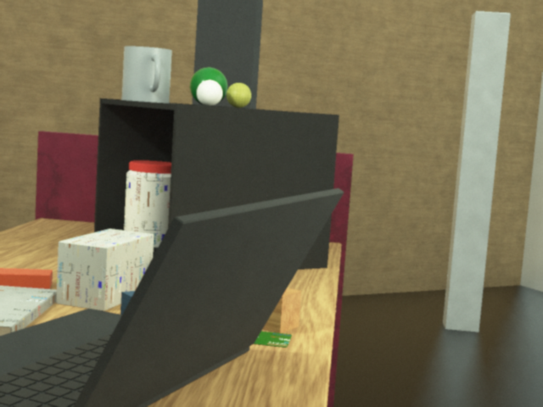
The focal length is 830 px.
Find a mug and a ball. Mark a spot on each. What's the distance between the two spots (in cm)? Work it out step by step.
Mug: pixel (146, 74), depth ≈ 139.7 cm
Ball: pixel (209, 92), depth ≈ 136.9 cm
Gap in the image plane ≈ 11.5 cm
Depth gap = 139.7 − 136.9 = 2.8 cm
Distance = √(gap in the image plane² + depth gap²) = √(11.5² + 2.8²) = 11.8 cm
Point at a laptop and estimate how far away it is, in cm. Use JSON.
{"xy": [170, 310], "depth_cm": 62.0}
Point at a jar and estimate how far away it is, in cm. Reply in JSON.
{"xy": [148, 198], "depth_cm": 137.4}
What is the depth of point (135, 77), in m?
1.400
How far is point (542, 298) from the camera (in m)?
4.596
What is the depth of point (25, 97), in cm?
342.2
